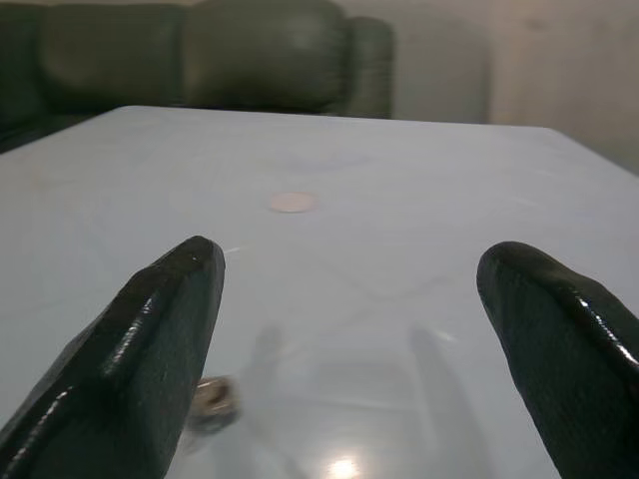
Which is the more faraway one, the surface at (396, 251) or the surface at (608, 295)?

Out of the surface at (396, 251) and the surface at (608, 295), the one further from the camera is the surface at (396, 251).

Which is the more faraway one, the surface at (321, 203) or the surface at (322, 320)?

Out of the surface at (321, 203) and the surface at (322, 320), the one further from the camera is the surface at (321, 203).

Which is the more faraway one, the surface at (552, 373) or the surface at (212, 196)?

Out of the surface at (552, 373) and the surface at (212, 196), the one further from the camera is the surface at (212, 196).

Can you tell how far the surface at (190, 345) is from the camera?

Looking through the camera, the surface at (190, 345) is about 7.7 cm away.

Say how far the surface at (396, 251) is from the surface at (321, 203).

The Euclidean distance from the surface at (396, 251) to the surface at (321, 203) measures 10.5 cm.

